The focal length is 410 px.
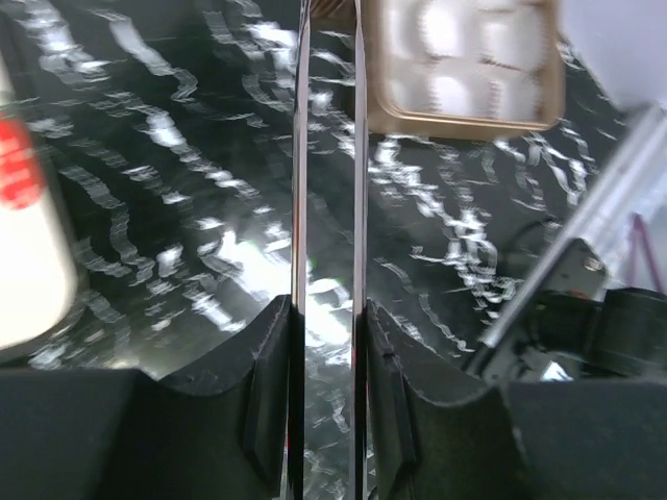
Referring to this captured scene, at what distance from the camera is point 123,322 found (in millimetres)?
320

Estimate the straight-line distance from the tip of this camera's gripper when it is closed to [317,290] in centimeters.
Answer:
22.3

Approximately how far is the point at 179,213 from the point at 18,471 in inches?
12.71

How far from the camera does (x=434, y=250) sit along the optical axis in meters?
0.409

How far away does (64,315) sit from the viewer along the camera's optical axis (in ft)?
0.962

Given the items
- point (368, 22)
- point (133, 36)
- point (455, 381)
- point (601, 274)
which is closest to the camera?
point (455, 381)

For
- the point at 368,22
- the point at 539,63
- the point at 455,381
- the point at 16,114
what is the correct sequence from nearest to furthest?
the point at 455,381
the point at 16,114
the point at 368,22
the point at 539,63

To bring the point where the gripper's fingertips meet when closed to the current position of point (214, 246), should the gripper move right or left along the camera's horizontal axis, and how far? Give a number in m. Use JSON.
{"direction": "left", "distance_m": 0.099}

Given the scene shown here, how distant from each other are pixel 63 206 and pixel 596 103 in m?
0.558

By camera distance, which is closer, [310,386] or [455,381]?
[455,381]

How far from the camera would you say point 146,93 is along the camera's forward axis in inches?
12.55

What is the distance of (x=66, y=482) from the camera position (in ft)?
0.093

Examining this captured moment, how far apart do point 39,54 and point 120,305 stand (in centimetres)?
19.4

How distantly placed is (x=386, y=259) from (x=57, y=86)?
0.302 m

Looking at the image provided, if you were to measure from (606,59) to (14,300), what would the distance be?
657 millimetres

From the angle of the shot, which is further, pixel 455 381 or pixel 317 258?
pixel 317 258

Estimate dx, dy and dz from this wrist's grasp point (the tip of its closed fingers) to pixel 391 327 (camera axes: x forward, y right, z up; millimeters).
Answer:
(-41, 17, 0)

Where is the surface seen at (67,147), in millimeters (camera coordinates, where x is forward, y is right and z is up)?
(303, -202, 80)

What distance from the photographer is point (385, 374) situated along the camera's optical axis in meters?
0.081

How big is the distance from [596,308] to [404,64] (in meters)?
0.290

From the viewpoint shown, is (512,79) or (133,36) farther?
(512,79)

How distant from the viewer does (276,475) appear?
9.2cm

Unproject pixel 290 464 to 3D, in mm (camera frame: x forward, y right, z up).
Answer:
(117, -13, -61)

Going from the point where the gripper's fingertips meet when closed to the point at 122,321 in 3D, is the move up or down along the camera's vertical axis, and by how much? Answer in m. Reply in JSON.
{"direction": "down", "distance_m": 0.034}

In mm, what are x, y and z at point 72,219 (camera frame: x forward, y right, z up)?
(305, -199, 26)

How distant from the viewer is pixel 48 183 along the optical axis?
0.983ft

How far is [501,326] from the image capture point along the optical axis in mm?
437
